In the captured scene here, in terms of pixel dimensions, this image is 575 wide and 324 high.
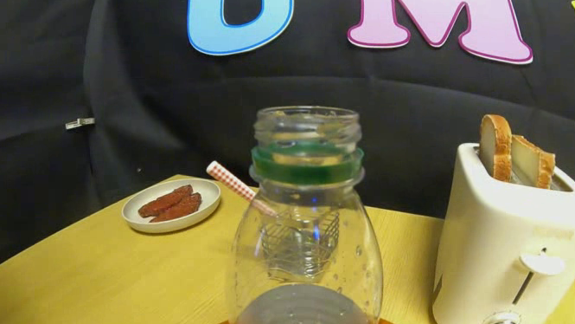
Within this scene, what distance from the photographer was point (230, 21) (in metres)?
0.564

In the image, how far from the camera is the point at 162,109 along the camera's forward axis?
752 mm

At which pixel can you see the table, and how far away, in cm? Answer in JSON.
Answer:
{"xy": [107, 291], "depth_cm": 27.9}

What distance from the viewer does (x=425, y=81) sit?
419mm

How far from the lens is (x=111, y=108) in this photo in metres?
0.836

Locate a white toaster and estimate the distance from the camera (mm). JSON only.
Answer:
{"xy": [514, 252], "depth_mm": 132}

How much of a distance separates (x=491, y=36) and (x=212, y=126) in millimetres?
632

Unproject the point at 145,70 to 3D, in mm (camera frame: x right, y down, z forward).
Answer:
(-426, -333, 745)

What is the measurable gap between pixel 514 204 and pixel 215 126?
63.4 cm

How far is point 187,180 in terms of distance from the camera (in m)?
0.588

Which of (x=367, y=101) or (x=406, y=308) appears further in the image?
(x=367, y=101)

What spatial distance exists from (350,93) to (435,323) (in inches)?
16.82

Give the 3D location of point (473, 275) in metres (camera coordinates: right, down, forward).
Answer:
(0.135, 0.088, 0.157)

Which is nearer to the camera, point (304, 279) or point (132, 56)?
point (304, 279)

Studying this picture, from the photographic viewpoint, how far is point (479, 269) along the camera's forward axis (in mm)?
153

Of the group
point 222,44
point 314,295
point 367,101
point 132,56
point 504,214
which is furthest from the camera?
point 132,56

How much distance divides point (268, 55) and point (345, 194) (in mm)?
533

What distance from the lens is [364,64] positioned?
0.461 metres

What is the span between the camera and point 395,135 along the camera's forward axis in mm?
468
